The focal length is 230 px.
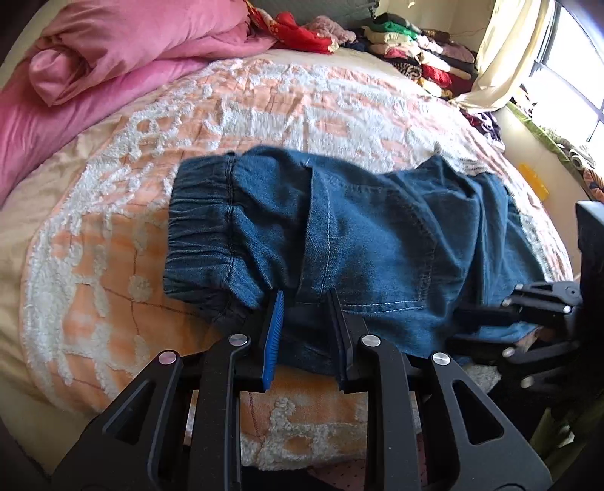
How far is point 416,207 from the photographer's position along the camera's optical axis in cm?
17.5

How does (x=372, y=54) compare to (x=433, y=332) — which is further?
(x=372, y=54)

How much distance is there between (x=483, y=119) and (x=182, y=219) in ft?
6.19

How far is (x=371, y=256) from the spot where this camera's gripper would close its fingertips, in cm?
5.1

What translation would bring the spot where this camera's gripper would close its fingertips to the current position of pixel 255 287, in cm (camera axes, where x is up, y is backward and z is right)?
(1.2, 2.2, -2.1)

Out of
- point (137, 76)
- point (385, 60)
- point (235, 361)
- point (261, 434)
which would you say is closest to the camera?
point (235, 361)

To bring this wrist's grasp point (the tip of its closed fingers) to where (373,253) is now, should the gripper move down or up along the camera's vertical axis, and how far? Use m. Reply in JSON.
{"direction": "up", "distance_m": 0.027}

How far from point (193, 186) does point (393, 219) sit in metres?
0.14

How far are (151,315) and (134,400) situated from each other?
89 millimetres

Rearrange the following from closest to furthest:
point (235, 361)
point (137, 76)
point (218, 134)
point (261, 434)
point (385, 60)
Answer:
point (235, 361) → point (261, 434) → point (218, 134) → point (137, 76) → point (385, 60)

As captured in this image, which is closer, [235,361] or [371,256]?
[235,361]

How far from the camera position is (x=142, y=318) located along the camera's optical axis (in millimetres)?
117

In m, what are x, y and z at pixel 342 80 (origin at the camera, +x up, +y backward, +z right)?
(0.407, -0.483, 0.106)

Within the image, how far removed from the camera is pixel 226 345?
74 mm

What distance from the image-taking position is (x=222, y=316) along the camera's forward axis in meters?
0.11

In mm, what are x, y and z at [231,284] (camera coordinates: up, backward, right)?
(-20, -102, -32)

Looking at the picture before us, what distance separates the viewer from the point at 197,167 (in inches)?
4.78

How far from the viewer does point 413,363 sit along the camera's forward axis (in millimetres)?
67

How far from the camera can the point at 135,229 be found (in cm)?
13.8

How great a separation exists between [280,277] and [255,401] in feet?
0.26

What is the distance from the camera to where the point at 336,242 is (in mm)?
127

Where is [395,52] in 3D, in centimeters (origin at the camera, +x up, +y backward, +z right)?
(134.2, -114.5, 66.8)

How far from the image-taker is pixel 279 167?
13.9 cm

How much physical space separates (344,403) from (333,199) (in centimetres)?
13.7

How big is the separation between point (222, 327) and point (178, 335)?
3.5cm

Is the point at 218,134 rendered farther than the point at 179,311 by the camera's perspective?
Yes

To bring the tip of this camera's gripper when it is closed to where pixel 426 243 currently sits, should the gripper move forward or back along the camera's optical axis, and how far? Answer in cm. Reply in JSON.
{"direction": "forward", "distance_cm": 3.6}
